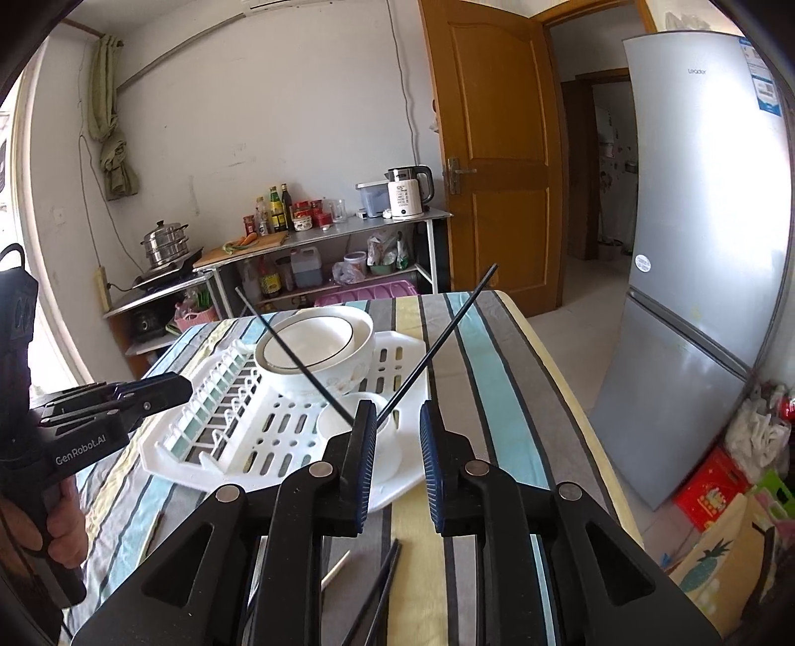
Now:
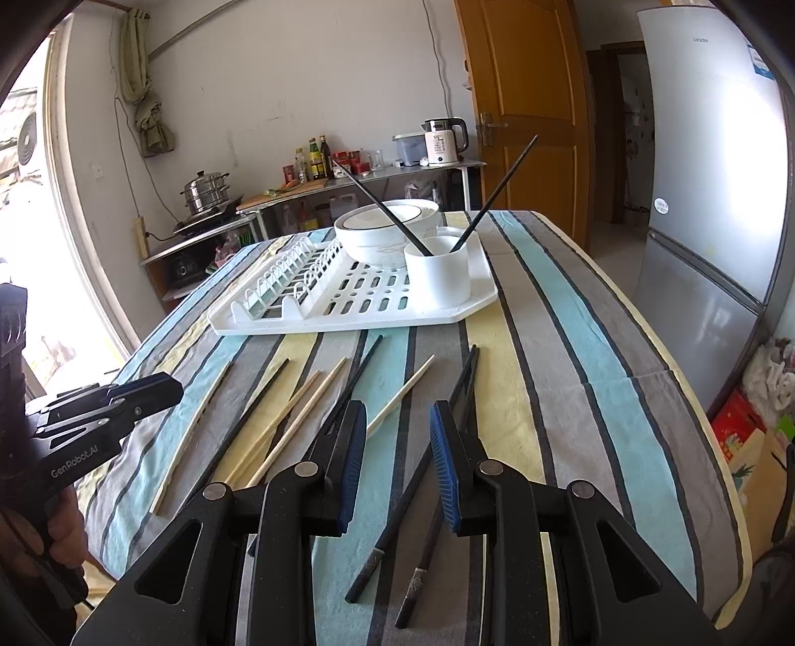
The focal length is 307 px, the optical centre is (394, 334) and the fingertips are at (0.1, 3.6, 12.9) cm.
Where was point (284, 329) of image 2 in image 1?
[205, 484]
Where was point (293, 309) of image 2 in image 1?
[210, 464]
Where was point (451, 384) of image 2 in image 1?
[365, 590]
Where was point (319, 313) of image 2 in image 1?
[239, 468]
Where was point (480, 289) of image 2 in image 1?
[411, 459]
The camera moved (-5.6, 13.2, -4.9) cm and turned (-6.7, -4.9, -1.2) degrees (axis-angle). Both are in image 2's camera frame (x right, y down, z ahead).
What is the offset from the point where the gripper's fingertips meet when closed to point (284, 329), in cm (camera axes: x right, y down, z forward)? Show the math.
Match in image 1: (205, 484)
Lens distortion: too large to triangulate
Depth ≈ 32.9 cm
Right of the camera ≈ -12.4 cm
Down from the camera ≈ -0.6 cm
Offset = (right, down, depth) - fingertips = (-12.4, -0.6, 32.9) - (0.1, 3.6, 12.9) = (-12.5, -4.2, 20.0) cm
Between the fingers? no
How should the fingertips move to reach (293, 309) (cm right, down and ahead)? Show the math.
Match in image 1: (210, 464)
Lens distortion: too large to triangulate
Depth ≈ 34.1 cm
Right of the camera ≈ -11.7 cm
Down from the camera ≈ -2.9 cm
Offset = (right, down, depth) - fingertips = (-11.7, -2.9, 34.1) - (0.1, 3.6, 12.9) = (-11.8, -6.5, 21.2) cm
Between the fingers? no
